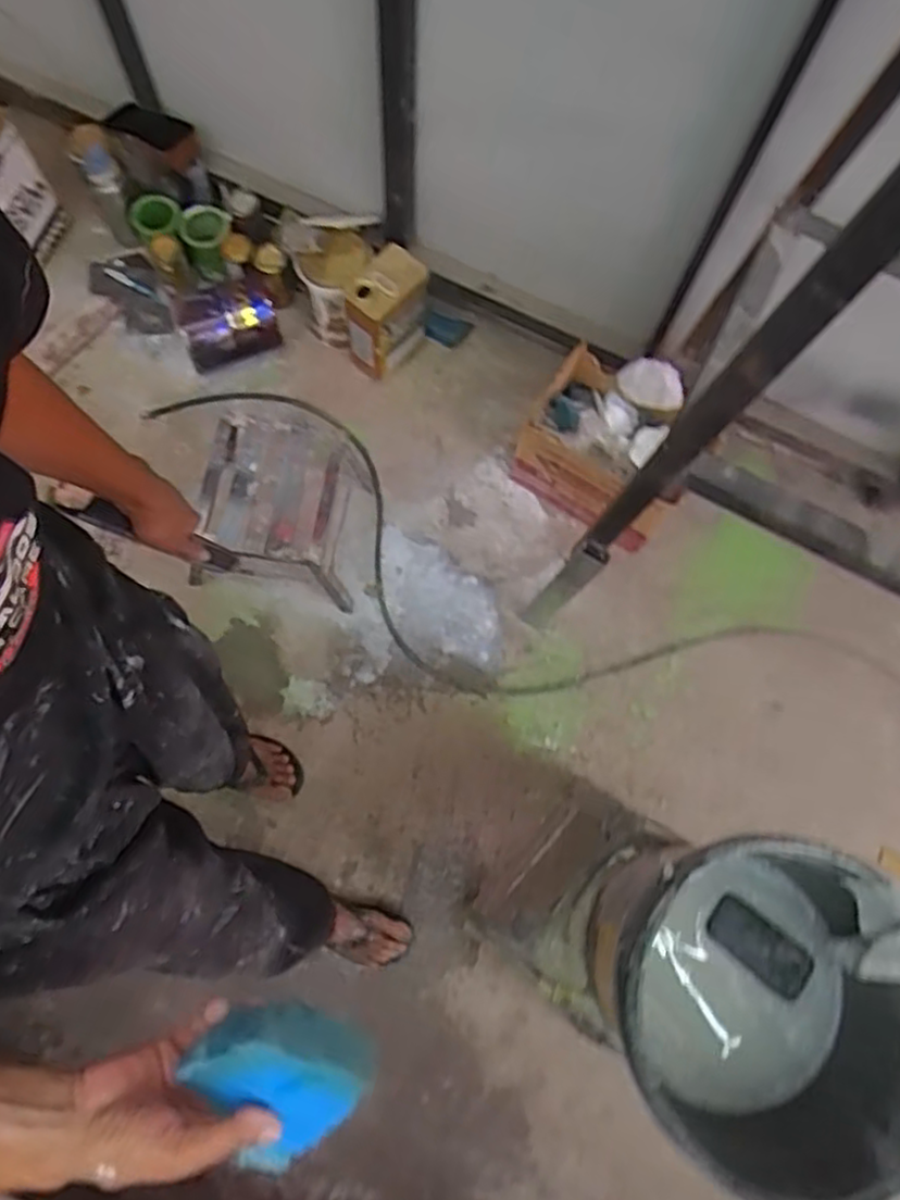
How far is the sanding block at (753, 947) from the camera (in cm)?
85.9
